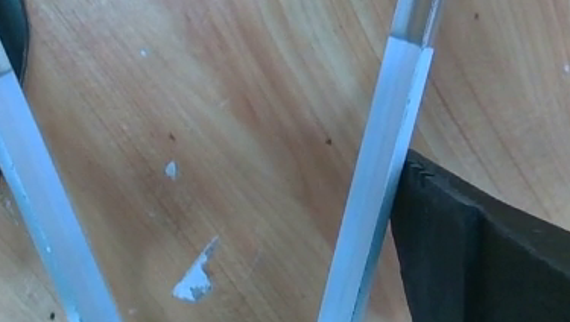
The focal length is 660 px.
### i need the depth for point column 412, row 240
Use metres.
0.137 metres

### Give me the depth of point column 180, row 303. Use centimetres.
16.3 centimetres

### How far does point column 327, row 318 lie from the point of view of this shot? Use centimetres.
16.7 centimetres

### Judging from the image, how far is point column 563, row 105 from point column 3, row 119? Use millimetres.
131 millimetres

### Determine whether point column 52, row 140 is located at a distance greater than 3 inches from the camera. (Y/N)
Y

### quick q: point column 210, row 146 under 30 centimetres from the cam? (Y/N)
Y

